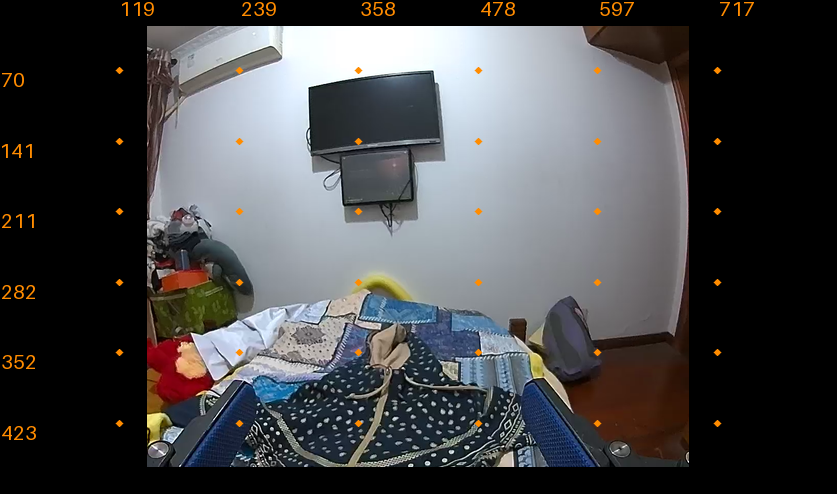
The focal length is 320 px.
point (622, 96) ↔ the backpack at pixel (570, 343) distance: 5.3 ft.
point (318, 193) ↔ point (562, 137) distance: 4.9 ft.
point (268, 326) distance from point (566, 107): 6.4 ft.
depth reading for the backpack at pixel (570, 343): 5.0 ft.
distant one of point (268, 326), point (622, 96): Point (622, 96).
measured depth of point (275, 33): 5.2 ft.
